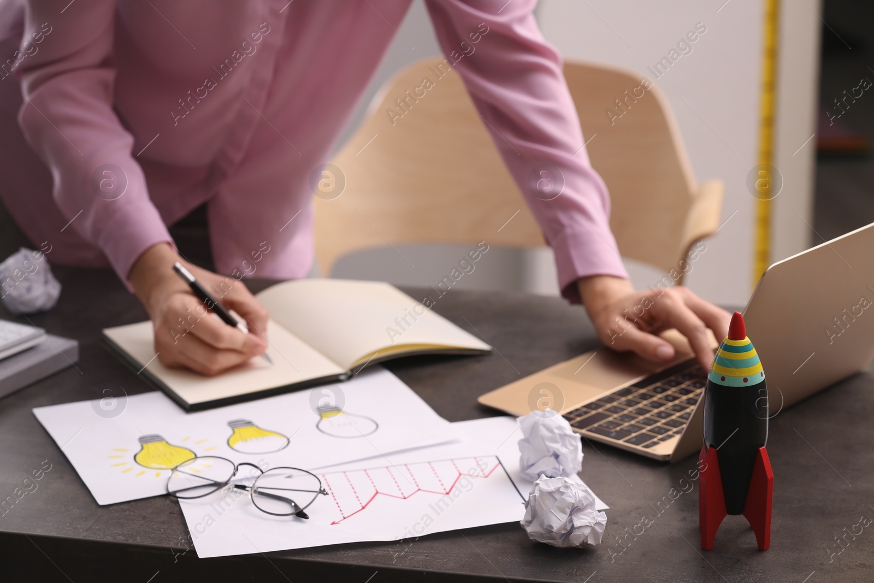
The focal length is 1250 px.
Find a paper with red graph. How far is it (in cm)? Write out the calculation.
Location: (384, 498)
Endpoints: (192, 539), (601, 504)
Size in the image = sqrt((601 - 192)**2 + (539 - 504)**2) = 410 px
Actual size ~ 29.0 cm
Distance from the camera = focal length * actual size / size in the image = 1250 * 29.0 / 410 = 88.4 cm
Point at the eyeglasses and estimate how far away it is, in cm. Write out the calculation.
Location: (256, 484)
Endpoints: (170, 473), (326, 495)
Size in the image = sqrt((326 - 170)**2 + (495 - 473)**2) = 158 px
Actual size ~ 11.4 cm
Distance from the camera = focal length * actual size / size in the image = 1250 * 11.4 / 158 = 90.2 cm
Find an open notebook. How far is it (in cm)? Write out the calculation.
Location: (307, 342)
Endpoints: (126, 363), (488, 345)
Size in the image = sqrt((488 - 126)**2 + (363 - 345)**2) = 362 px
Actual size ~ 33.0 cm
Distance from the camera = focal length * actual size / size in the image = 1250 * 33.0 / 362 = 114.0 cm
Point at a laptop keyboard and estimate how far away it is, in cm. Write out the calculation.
Location: (643, 407)
Endpoints: (579, 432), (703, 386)
Size in the image = sqrt((703 - 579)**2 + (432 - 386)**2) = 132 px
Actual size ~ 10.7 cm
Distance from the camera = focal length * actual size / size in the image = 1250 * 10.7 / 132 = 101.3 cm
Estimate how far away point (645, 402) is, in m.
1.02
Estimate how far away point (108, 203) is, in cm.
120.3
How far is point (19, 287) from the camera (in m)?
1.23
